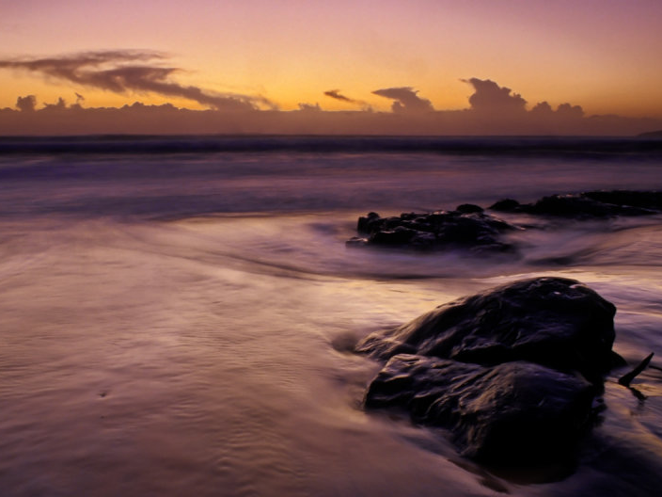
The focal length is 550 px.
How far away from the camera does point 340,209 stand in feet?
49.5

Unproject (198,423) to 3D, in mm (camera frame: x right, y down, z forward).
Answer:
(-676, 892, 2793)

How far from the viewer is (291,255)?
8332 millimetres

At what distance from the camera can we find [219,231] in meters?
10.6

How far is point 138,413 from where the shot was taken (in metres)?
2.87

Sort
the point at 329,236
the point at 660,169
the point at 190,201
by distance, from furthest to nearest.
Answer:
the point at 660,169 > the point at 190,201 > the point at 329,236

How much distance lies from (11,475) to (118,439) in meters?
0.46

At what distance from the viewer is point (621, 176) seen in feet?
90.3

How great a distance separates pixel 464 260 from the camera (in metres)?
7.64

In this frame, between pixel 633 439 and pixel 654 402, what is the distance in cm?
48

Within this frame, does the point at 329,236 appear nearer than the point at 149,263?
No

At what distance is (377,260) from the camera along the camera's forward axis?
25.4 ft

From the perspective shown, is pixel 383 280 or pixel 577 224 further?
pixel 577 224

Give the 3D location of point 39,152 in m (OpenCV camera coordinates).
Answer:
(-26.21, -8.68, 48.82)

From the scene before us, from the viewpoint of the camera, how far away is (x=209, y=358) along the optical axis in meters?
3.68

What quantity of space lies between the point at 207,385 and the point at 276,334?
42.6 inches

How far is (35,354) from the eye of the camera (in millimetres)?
3716

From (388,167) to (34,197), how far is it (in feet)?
70.8

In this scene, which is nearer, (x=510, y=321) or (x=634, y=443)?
(x=634, y=443)

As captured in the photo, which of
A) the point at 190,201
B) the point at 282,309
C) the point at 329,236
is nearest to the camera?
the point at 282,309

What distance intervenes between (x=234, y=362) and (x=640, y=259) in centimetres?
638

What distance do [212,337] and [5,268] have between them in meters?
4.18

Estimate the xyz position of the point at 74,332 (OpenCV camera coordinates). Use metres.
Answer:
(-1.98, 0.65, 4.19)
